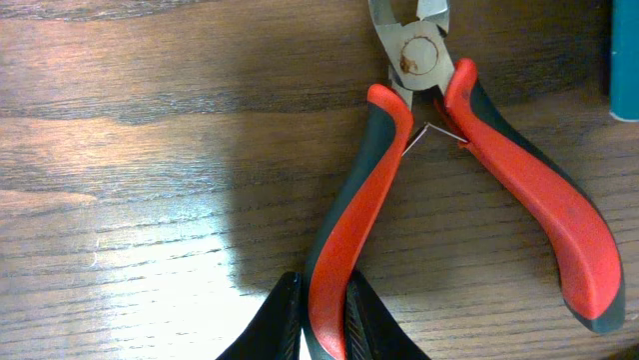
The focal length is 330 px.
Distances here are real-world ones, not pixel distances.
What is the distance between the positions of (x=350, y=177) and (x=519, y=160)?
4.2 cm

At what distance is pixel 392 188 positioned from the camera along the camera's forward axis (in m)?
0.091

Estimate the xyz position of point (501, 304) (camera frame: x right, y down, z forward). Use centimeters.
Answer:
(5.7, 3.9, 9.9)

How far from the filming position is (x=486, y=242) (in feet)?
0.310

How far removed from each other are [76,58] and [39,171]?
3.4cm

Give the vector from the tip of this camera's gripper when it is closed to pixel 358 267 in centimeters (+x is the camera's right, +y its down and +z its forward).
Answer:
(1.3, -0.8, 0.1)

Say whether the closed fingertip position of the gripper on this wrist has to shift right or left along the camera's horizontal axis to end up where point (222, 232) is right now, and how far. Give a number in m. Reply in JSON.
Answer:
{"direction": "left", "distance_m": 0.027}

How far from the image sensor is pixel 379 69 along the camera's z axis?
3.27 inches

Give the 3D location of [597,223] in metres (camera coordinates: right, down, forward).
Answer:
(0.070, 0.011, 0.080)

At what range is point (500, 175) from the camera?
83mm

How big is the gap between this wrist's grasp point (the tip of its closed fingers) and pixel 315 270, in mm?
13

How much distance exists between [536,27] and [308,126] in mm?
63

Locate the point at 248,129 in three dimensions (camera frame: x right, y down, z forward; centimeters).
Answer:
(-1.8, -1.3, 8.7)

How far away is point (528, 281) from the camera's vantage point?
9.7 centimetres

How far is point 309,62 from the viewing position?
8.3 centimetres

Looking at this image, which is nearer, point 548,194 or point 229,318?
point 548,194

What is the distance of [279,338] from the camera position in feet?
0.193

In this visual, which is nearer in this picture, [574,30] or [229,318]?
[574,30]

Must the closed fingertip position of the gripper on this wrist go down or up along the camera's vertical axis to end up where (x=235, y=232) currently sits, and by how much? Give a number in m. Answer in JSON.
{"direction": "up", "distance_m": 0.019}

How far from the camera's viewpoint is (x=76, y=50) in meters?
0.082

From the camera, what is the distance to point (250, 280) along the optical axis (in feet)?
0.320

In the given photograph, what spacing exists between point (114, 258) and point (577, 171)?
0.136 metres

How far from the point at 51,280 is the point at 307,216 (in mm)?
81
